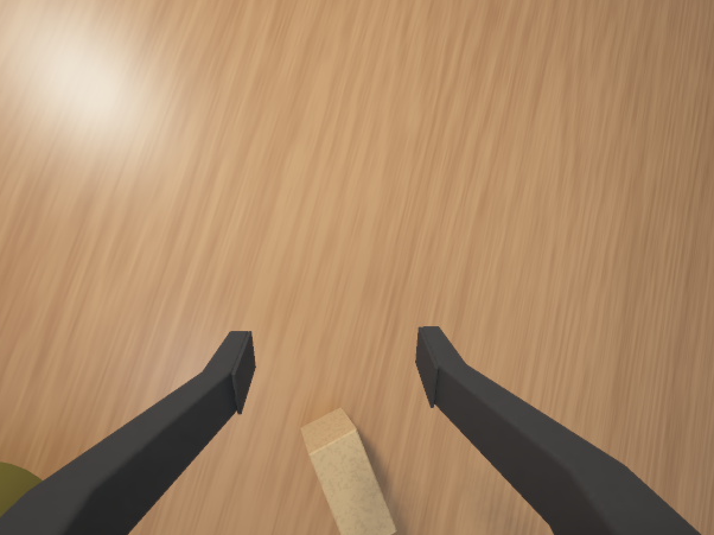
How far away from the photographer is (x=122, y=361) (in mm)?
206

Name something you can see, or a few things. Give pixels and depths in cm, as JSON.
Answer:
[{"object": "box", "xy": [348, 481], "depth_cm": 19.7}]

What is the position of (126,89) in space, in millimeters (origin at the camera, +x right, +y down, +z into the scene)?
(-142, -110, 215)

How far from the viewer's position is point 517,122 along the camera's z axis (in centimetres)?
29.2

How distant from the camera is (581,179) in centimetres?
30.6

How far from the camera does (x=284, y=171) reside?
0.781 feet

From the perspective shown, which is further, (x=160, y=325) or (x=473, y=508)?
(x=473, y=508)

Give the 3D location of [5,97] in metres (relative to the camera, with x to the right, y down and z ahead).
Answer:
(-0.200, -0.097, 0.198)

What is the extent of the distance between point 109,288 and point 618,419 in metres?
0.39

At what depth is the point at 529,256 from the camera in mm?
286

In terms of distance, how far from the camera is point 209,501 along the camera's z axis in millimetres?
214

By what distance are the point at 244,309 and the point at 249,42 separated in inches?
7.05

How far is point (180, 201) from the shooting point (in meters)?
0.22

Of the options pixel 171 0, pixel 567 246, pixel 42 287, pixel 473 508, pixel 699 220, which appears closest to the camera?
pixel 42 287

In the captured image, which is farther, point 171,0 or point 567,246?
point 567,246

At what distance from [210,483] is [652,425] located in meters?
0.35

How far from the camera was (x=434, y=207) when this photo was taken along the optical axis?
26.7cm

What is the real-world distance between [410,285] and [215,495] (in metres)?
0.18
